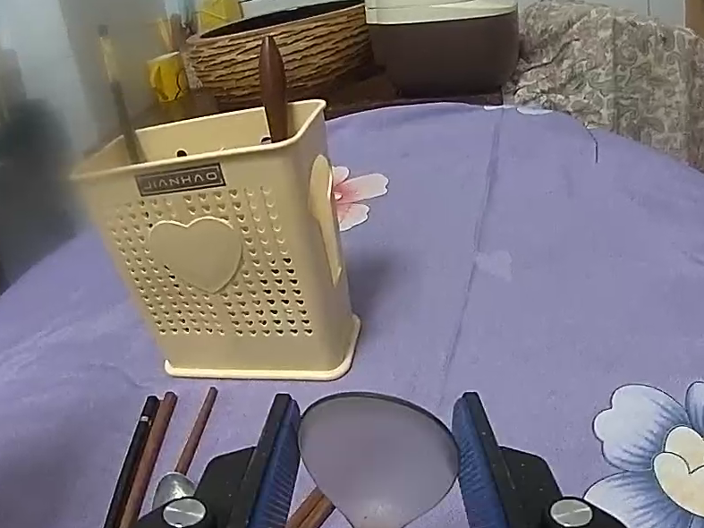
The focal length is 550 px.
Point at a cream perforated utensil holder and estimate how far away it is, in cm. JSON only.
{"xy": [223, 239], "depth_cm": 28.4}
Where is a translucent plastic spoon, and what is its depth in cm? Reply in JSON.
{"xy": [382, 457], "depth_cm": 12.3}
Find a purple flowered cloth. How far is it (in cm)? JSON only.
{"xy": [645, 332], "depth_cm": 31.8}
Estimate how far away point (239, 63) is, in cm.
87.2
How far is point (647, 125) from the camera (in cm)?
78.0
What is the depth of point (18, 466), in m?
0.294
